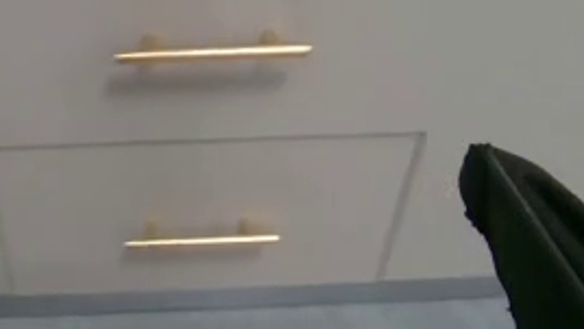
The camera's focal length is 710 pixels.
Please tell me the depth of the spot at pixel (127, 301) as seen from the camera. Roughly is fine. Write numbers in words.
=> thirty-three inches
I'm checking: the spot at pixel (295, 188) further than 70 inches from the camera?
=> no
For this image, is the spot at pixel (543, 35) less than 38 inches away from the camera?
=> yes
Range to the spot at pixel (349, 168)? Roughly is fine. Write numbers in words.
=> twenty-nine inches
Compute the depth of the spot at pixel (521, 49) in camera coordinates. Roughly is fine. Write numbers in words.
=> twenty-seven inches
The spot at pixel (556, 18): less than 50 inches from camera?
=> yes
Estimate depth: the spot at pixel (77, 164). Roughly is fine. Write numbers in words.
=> twenty-six inches
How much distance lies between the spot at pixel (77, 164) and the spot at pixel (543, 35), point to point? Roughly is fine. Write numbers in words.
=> seventeen inches
